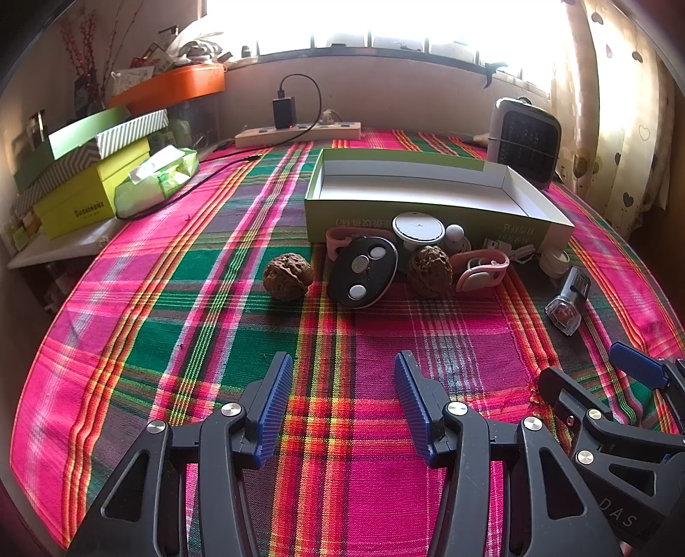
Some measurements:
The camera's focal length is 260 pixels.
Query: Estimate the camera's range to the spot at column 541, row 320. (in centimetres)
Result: around 14.1 cm
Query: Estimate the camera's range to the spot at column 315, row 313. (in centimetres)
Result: around 15.0 cm
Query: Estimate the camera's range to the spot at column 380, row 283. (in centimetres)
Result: around 14.0 cm
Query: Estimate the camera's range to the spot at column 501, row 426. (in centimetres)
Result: around 6.7 cm
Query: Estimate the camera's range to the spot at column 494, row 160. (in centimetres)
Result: around 31.1 cm
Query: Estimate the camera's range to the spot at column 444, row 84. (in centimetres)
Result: around 45.9 cm
